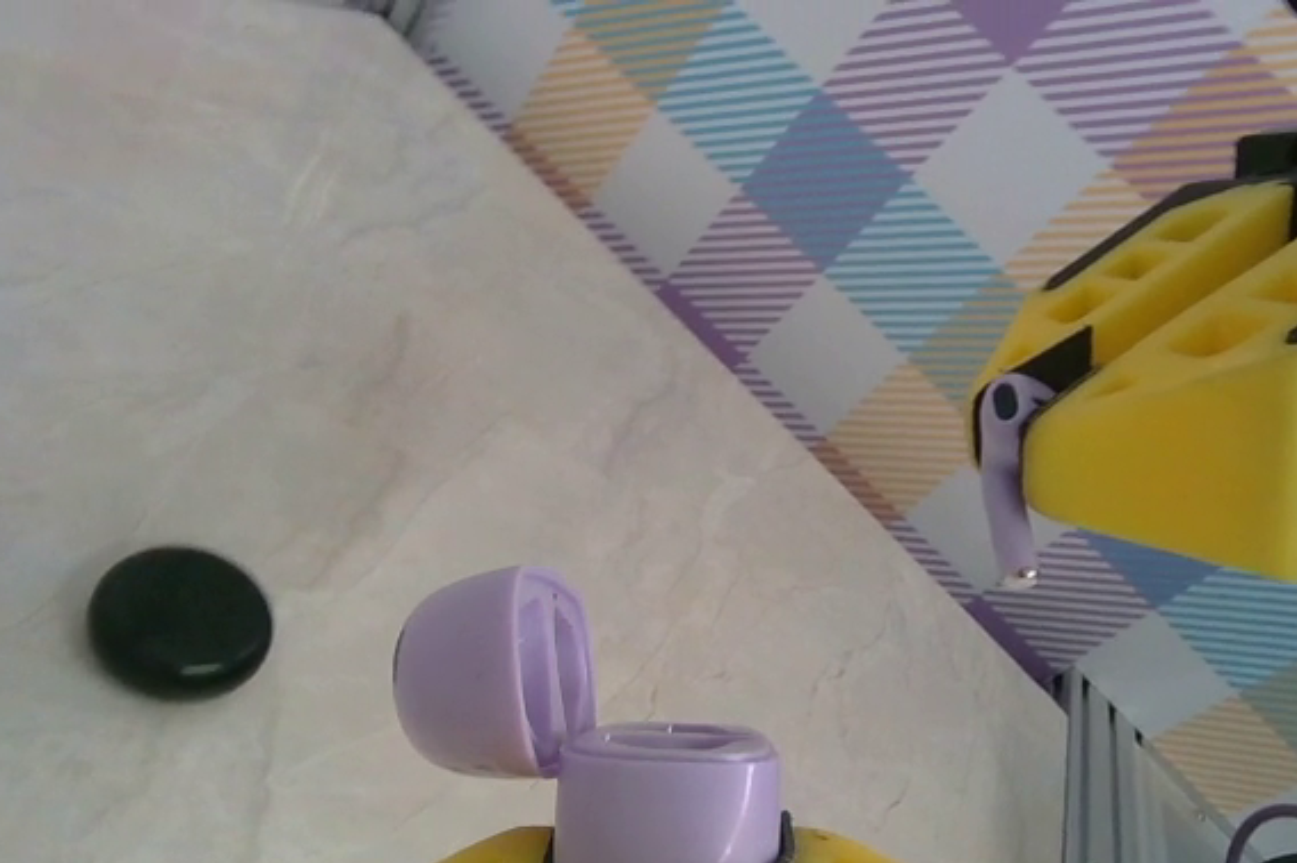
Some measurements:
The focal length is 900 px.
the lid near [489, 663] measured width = 2.2 cm
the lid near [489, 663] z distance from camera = 8.7 cm
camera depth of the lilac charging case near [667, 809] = 7.1 cm
